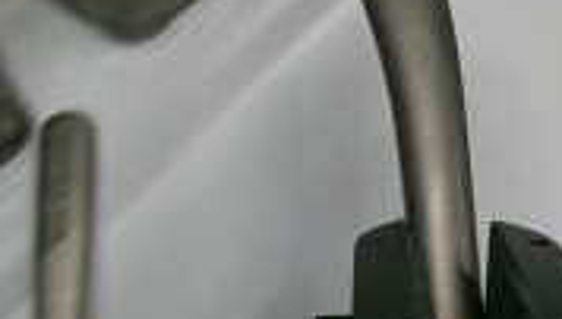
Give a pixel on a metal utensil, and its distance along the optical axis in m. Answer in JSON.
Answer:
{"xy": [427, 96], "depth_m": 0.109}

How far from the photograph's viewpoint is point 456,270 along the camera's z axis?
3.61 inches

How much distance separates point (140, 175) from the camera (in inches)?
6.88

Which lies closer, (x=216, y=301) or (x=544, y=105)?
(x=216, y=301)

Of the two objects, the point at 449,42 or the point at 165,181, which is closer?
the point at 449,42

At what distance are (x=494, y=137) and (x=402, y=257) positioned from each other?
0.318ft

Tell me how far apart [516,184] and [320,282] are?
5.6 centimetres

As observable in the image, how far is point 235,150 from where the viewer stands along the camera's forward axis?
178mm

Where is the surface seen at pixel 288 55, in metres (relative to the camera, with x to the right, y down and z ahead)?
(0.003, -0.028, 0.196)

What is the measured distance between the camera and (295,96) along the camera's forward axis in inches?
7.37

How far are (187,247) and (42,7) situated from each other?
88 mm

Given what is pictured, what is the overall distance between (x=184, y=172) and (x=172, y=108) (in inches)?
0.79

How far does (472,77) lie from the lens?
18.9 cm

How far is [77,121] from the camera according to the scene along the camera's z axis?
0.18 meters

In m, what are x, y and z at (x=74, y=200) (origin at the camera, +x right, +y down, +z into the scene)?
(-0.047, 0.010, 0.167)

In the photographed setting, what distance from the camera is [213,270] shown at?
0.16 m

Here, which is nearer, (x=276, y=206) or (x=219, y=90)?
(x=276, y=206)

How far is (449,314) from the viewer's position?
89mm
